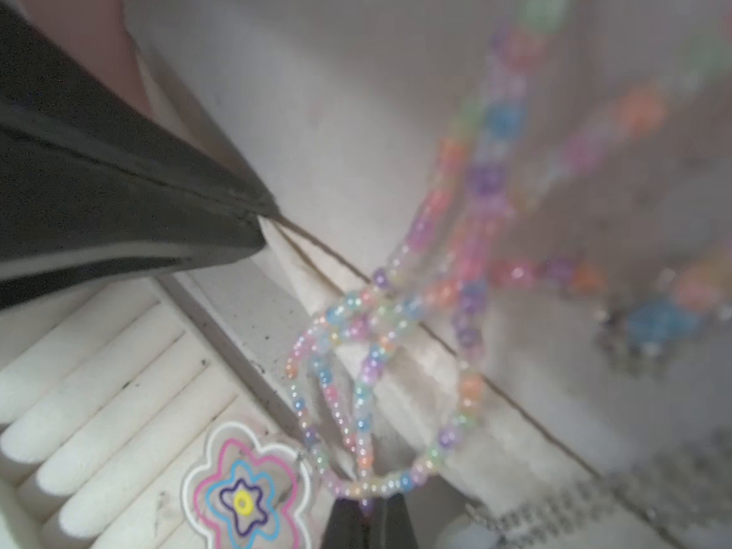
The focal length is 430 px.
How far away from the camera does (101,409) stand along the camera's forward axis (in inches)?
4.85

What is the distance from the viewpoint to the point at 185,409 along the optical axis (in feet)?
0.404

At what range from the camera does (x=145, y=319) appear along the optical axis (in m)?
0.133

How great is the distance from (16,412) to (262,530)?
0.079 meters

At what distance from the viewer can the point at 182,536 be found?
11.2cm

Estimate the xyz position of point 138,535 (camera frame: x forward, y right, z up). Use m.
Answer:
(0.112, -0.060, -0.063)

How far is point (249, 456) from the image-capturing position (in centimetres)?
11.5

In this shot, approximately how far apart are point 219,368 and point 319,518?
0.048 meters

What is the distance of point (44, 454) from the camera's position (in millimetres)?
119

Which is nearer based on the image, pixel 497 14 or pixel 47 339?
pixel 497 14

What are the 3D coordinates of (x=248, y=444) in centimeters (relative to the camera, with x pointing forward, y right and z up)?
(11.6, -3.1, -4.2)

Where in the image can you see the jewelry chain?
(414, 476)

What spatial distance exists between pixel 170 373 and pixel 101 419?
0.071 ft

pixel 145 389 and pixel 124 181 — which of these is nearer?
pixel 124 181

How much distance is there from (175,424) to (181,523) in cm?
2.4

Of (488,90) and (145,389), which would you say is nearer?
(488,90)

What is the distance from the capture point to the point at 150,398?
0.408ft

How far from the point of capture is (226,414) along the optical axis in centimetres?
12.1
